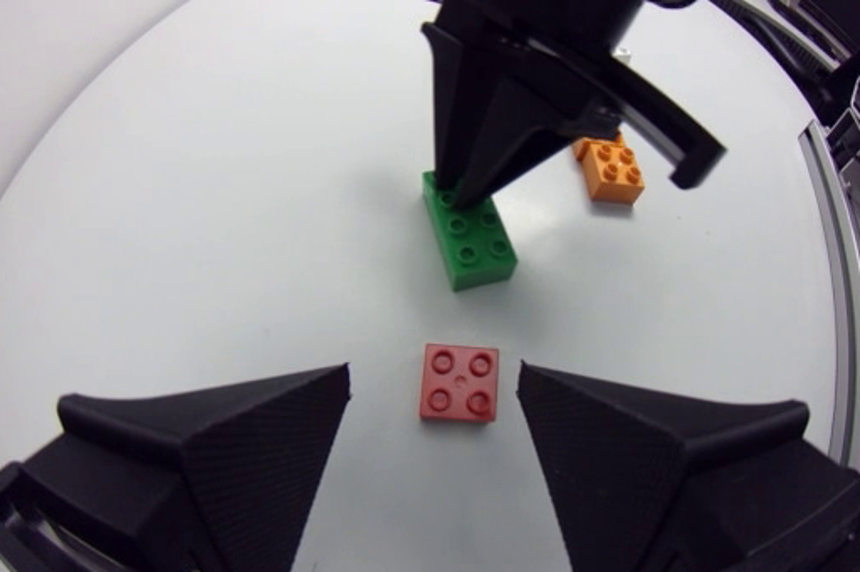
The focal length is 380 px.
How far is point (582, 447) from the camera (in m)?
0.081
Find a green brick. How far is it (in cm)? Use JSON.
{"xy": [469, 228], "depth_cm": 18.3}
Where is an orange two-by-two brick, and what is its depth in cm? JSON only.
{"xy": [607, 158], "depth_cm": 20.7}
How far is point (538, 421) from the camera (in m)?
0.111
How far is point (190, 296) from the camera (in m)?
0.186
